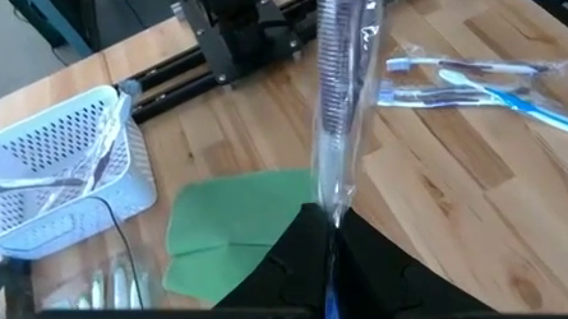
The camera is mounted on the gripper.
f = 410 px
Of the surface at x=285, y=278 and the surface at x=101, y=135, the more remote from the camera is the surface at x=101, y=135.
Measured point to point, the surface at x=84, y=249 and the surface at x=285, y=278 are 19.1 inches apart.
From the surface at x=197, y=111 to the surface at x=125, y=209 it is 6.5 inches.
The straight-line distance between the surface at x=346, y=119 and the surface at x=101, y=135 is 17.6 inches.
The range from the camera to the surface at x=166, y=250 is 18.2 inches.
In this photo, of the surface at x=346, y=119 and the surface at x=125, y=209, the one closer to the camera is the surface at x=346, y=119.
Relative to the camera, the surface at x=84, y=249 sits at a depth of 19.1 inches.
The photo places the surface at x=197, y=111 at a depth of 22.2 inches.
